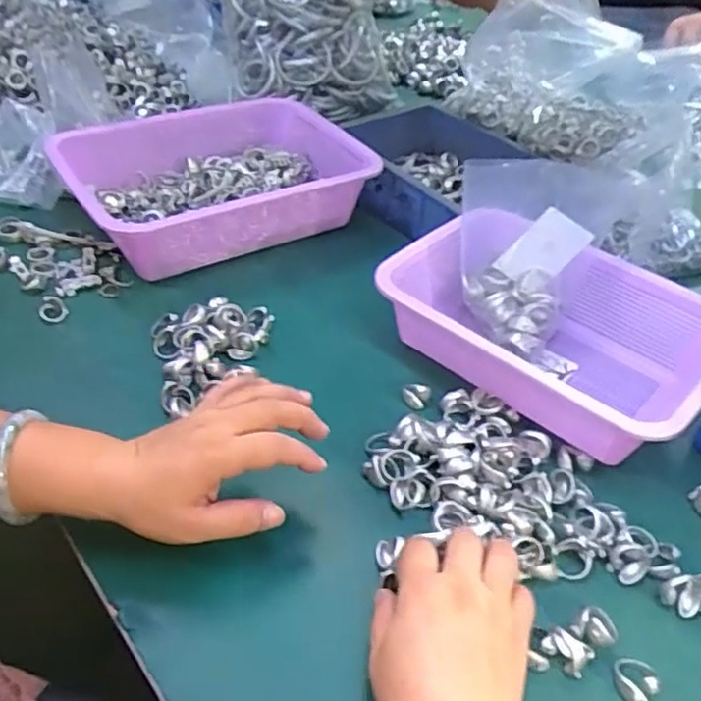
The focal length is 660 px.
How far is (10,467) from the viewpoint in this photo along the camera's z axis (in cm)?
38.2

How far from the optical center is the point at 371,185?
2.456ft

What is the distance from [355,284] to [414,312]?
0.511ft

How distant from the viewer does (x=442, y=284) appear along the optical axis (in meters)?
0.629

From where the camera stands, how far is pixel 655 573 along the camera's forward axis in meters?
0.435

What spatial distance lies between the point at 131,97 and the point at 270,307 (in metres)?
0.444

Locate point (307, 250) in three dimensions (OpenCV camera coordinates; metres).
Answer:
(-0.047, -0.109, 0.721)

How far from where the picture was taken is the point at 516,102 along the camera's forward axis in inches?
33.05

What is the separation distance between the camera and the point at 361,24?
0.832 m

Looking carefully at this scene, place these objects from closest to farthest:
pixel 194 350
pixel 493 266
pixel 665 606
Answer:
pixel 665 606, pixel 194 350, pixel 493 266

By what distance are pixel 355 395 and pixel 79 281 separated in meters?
0.290

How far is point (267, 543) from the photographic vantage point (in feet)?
1.448

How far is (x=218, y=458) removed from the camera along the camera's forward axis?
15.37 inches

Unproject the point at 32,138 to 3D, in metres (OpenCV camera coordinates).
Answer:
(-0.340, -0.226, 0.708)

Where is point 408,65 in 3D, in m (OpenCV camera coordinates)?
(0.098, -0.479, 1.112)

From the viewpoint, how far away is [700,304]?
57.6 cm

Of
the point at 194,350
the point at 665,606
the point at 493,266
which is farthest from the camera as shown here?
the point at 493,266

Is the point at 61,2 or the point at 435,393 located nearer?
the point at 435,393

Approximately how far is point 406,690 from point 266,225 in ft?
1.602

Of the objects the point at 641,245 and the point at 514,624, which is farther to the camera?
the point at 641,245

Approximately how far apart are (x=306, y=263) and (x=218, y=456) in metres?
0.350

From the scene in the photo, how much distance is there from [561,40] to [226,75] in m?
0.440
